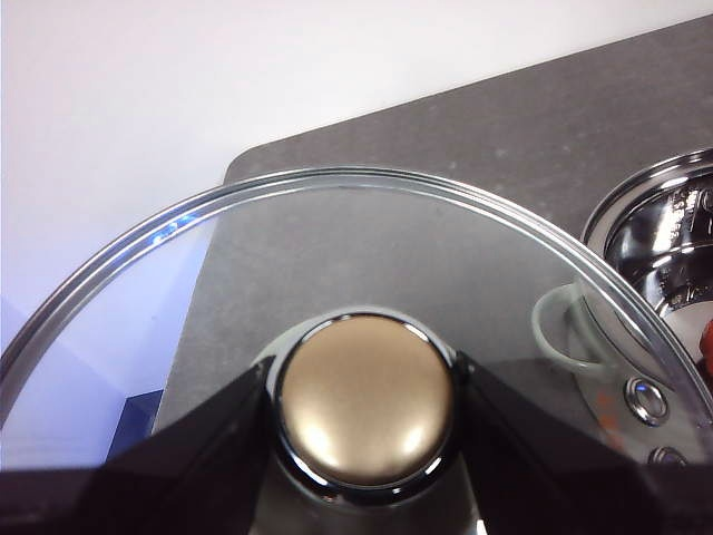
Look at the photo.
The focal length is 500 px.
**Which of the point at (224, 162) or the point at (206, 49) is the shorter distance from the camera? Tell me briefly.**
It looks like the point at (206, 49) is nearer.

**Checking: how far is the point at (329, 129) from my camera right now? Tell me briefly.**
Somewhere near 866mm.

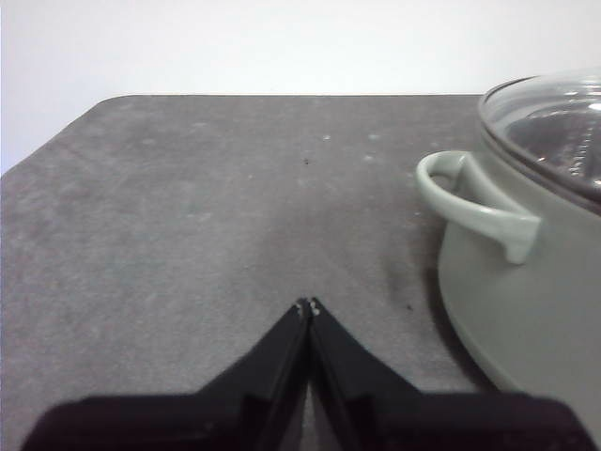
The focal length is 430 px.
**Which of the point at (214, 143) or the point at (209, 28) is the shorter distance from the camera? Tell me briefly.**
It looks like the point at (214, 143) is nearer.

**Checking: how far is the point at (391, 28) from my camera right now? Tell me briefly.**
Somewhere near 688mm.

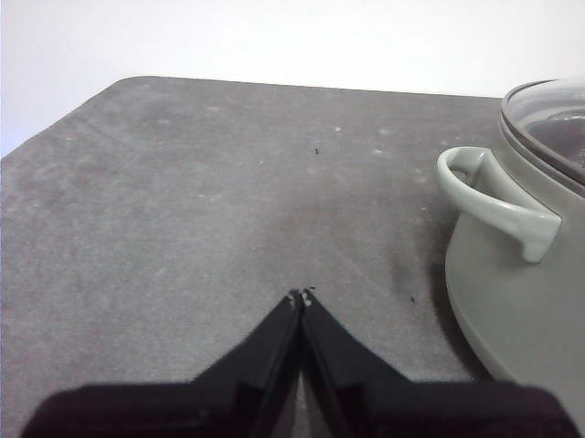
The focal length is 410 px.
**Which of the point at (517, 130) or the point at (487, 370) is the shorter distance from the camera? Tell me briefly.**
It looks like the point at (517, 130) is nearer.

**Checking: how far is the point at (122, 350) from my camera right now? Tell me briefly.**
Somewhere near 254mm.

